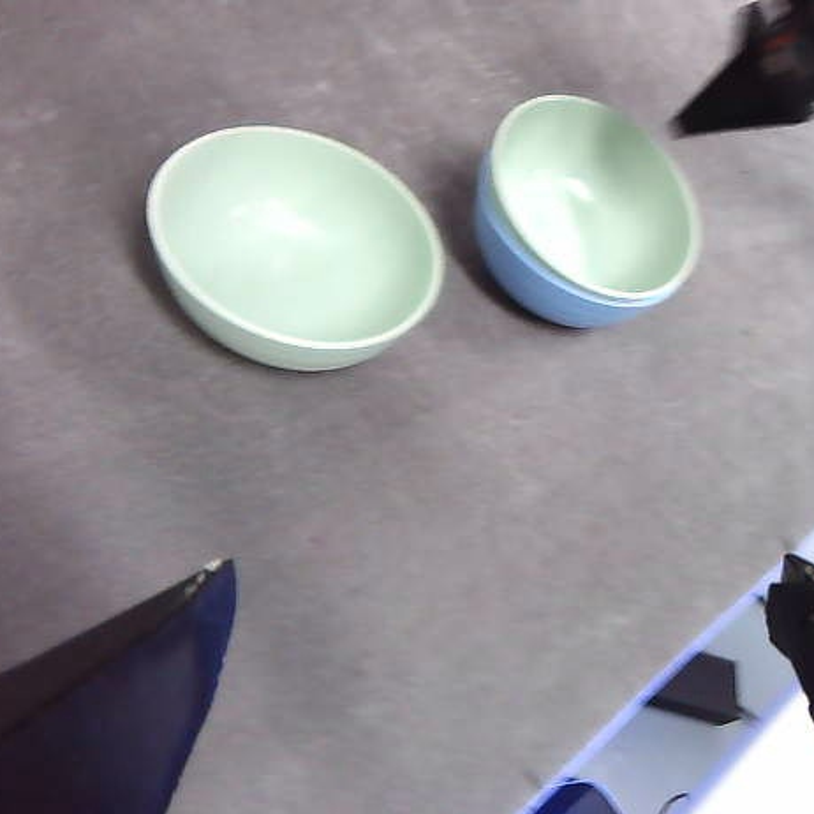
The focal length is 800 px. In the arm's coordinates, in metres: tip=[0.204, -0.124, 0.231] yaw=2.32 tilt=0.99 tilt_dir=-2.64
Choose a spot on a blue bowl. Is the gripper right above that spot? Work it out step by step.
Blue bowl: at (543, 291)
Where the gripper would land: (300, 802)
Gap right in the image ≈ 0.096 m
Gap up in the image ≈ 0.266 m
Image right, in the arm's axes = (cos(yaw), sin(yaw)) = (cos(2.32), sin(2.32)) = (-0.681, 0.732)
Image up, in the arm's axes = (-sin(yaw), cos(yaw)) = (-0.732, -0.681)
Move = gap right × image right + gap up × image up = 0.096 × (-0.681, 0.732) + 0.266 × (-0.732, -0.681) = (-0.260, -0.111) m
Goal = tip + move = (0.204, -0.124) + (-0.260, -0.111) = (-0.056, -0.235) m
Length of the move = √((-0.260)² + (-0.111)²) = 0.283 m
Lined up (within 0.02 m)? 0.283 ≥ 0.02, so no
